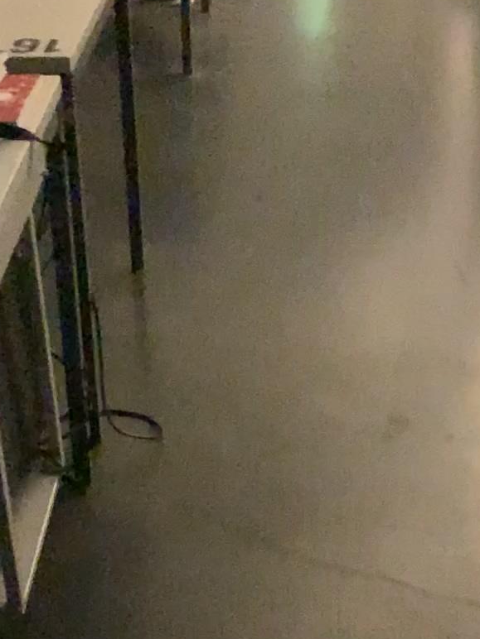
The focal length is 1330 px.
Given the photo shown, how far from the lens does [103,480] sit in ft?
7.76

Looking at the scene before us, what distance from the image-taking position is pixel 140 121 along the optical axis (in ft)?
13.0

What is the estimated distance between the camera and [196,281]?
10.1 ft

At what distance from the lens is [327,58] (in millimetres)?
4446

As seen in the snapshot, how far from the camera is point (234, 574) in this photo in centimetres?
212

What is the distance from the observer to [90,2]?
2428mm

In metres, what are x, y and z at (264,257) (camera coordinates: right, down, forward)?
(0.06, -0.15, 3.17)

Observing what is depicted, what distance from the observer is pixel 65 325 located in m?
2.28

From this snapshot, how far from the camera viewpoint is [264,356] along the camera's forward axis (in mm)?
2760

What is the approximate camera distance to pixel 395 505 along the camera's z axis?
2278 millimetres
